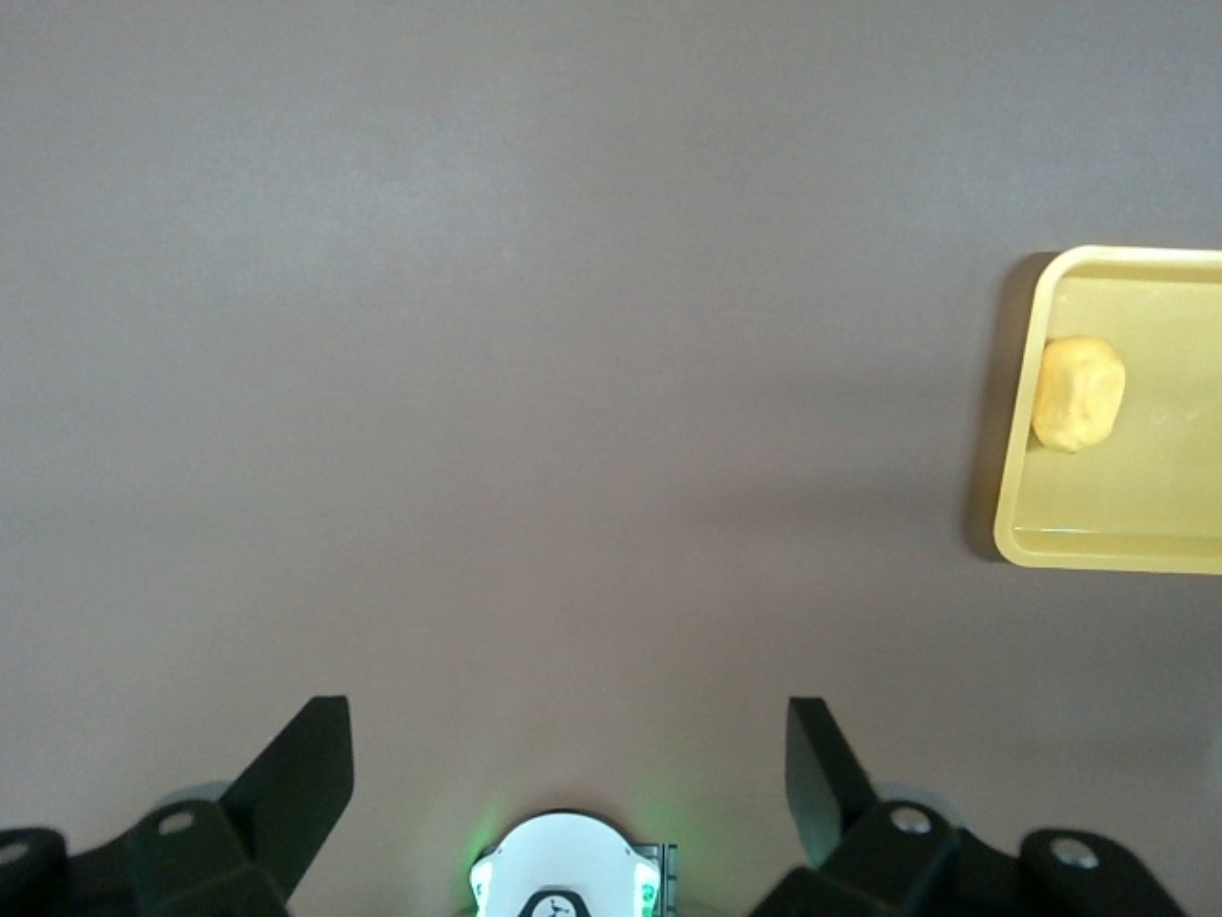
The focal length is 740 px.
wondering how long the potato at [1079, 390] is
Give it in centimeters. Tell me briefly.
The length of the potato at [1079, 390] is about 9.1 cm.

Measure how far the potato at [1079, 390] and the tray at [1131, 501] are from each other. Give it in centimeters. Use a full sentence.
The segment joining the potato at [1079, 390] and the tray at [1131, 501] has a length of 13.9 cm.

